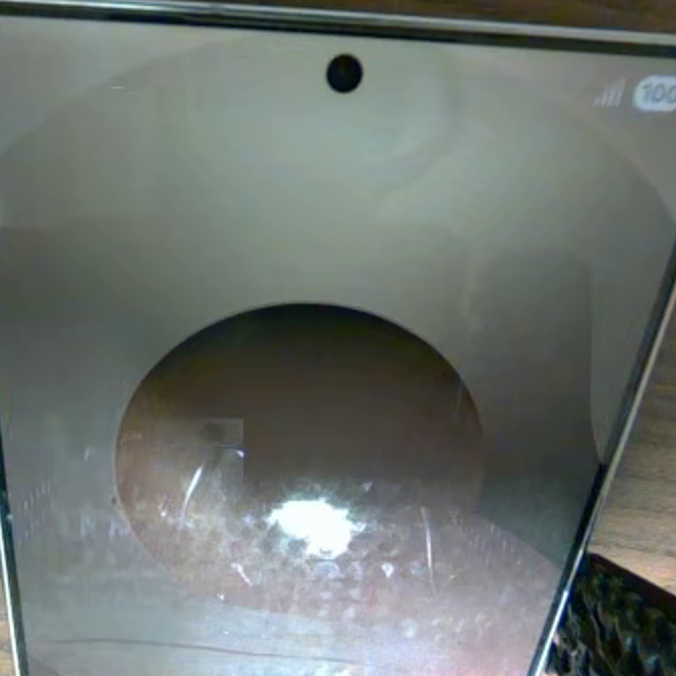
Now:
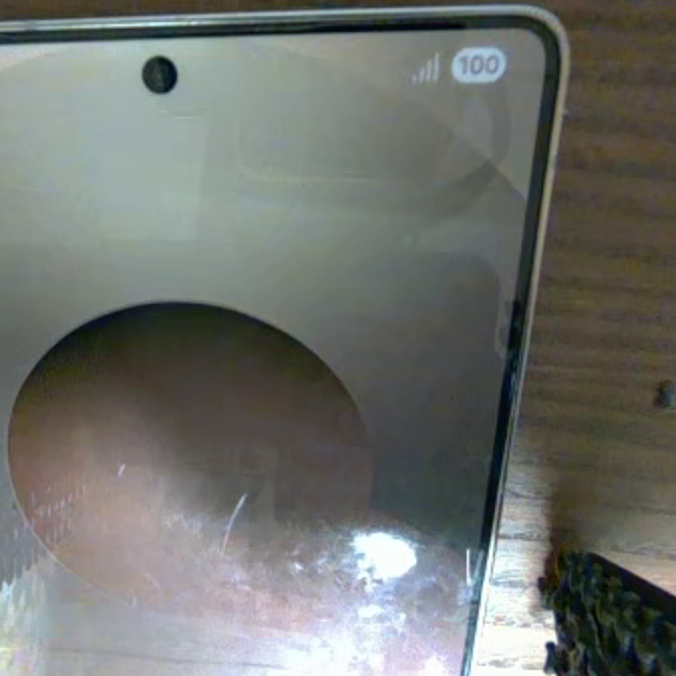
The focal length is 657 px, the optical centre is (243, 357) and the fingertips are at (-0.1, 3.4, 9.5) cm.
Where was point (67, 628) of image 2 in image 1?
[147, 619]
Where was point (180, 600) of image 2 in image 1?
[268, 596]
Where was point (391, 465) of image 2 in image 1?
[501, 474]
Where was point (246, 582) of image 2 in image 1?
[338, 581]
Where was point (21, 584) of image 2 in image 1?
[103, 576]
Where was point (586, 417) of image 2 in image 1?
[667, 432]
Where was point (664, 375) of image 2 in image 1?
out of view
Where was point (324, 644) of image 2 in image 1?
[404, 642]
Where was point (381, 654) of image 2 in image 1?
[456, 652]
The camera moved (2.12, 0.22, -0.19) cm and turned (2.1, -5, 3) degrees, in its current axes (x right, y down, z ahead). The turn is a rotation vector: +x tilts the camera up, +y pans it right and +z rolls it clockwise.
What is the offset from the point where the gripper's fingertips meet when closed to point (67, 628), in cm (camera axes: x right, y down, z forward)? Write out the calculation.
Same point in image 1: (147, 619)
Lens distortion: small
Corrected for the turn = (147, 619) rotated by (-2.1, 5, -3) degrees = (218, 648)
Disparity in x = 218 - 67 = 151 px
Pixels from centre = 218 - 243 = -25 px
Depth = (focal length · move right - pixels from centre · move ahead) / disparity = (657 · 2.12 - (-25) · (-0.19)) / 151 = (1392.84 - 4.75) / 151 = 1388.09 / 151 = 9.2 cm
Right of the camera = (x - centre x) · depth / focal length = (67 - 243) · 9.2 / 657 = -2.5 cm
Down from the camera = (y - centre y) · depth / focal length = (628 - 357) · 9.2 / 657 = 3.8 cm
Offset = (right, down, depth) - fingertips = (-2.5, 3.8, 9.2) - (-0.1, 3.4, 9.5) = (-2.4, 0.4, -0.3) cm
Between the fingers? maybe
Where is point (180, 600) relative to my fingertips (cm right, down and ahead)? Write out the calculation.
Same point in image 1: (268, 596)
Lens distortion: small
Corrected for the turn = (268, 596) rotated by (-2.1, 5, -3) degrees = (340, 623)
Disparity in x = 340 - 180 = 160 px
Pixels from centre = 340 - 243 = 97 px
Depth = (focal length · move right - pixels from centre · move ahead) / disparity = (657 · 2.12 - 97 · (-0.19)) / 160 = (1392.84 - (-18.43)) / 160 = 1411.27 / 160 = 8.8 cm
Right of the camera = (x - centre x) · depth / focal length = (180 - 243) · 8.8 / 657 = -0.8 cm
Down from the camera = (y - centre y) · depth / focal length = (600 - 357) · 8.8 / 657 = 3.3 cm
Offset = (right, down, depth) - fingertips = (-0.8, 3.3, 8.8) - (-0.1, 3.4, 9.5) = (-0.7, -0.1, -0.7) cm
Between the fingers? yes
